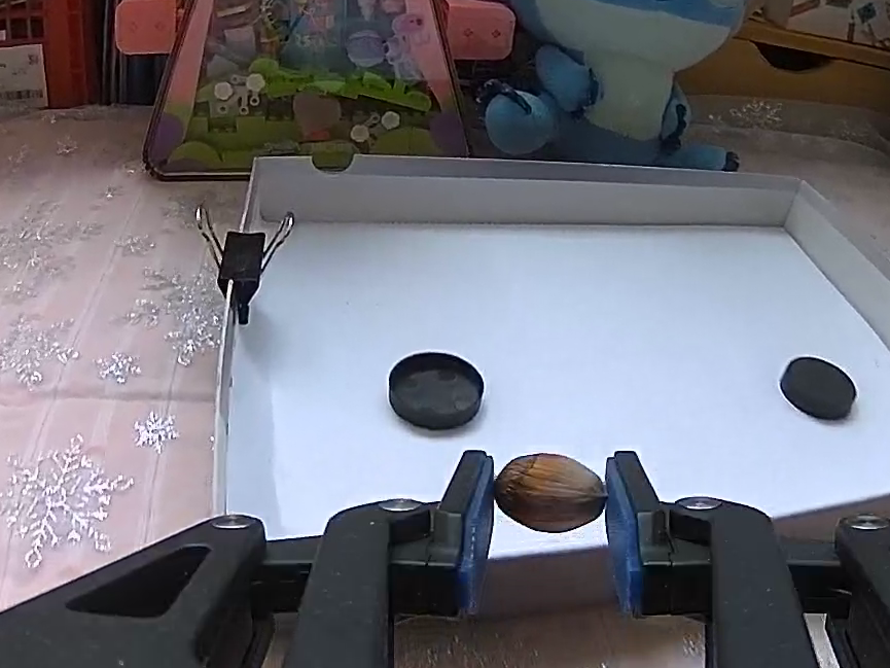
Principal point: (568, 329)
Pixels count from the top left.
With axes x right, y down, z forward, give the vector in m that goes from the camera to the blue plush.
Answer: 0.037, -0.151, 0.400
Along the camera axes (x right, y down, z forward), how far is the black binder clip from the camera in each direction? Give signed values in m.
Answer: -0.115, -0.010, 0.266
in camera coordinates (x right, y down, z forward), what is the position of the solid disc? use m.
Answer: 0.110, 0.043, 0.306
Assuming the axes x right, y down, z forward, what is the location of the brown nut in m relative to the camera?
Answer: -0.001, 0.043, 0.146
